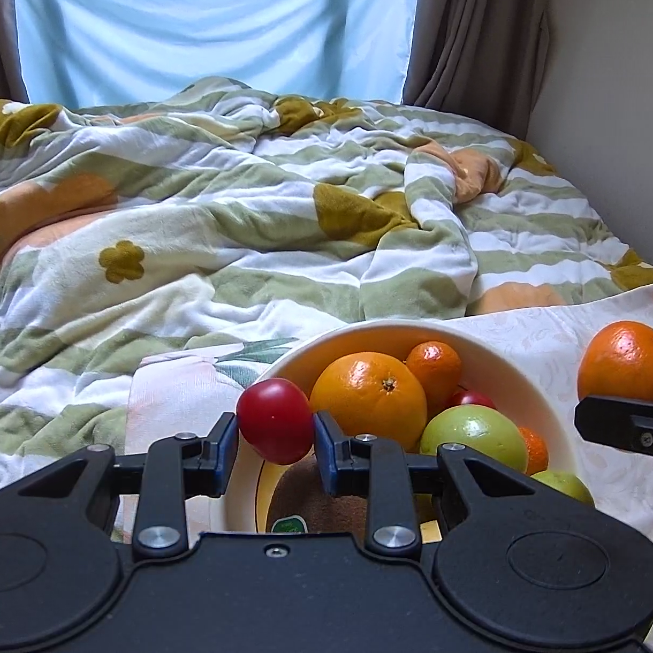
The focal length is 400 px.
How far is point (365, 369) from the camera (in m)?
0.177
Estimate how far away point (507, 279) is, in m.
0.546
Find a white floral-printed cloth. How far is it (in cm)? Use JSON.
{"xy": [182, 390], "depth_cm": 22.6}
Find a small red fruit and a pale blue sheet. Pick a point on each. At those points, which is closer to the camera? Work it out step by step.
Small red fruit: at (274, 412), depth ≈ 13.8 cm
Pale blue sheet: at (108, 30), depth ≈ 89.3 cm
Compare the depths: 13.8 < 89.3
Answer: small red fruit
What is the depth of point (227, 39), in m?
0.998
